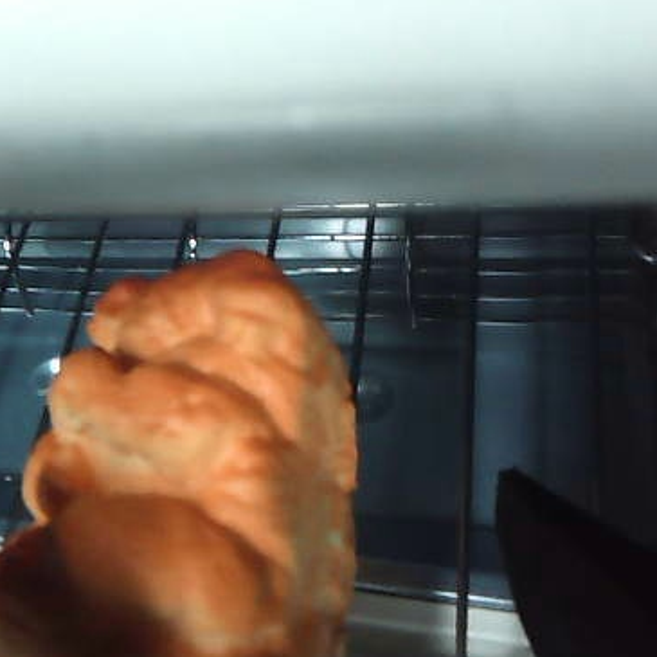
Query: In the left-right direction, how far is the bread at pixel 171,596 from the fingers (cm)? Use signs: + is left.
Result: 0.9
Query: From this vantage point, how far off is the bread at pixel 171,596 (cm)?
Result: 9.3
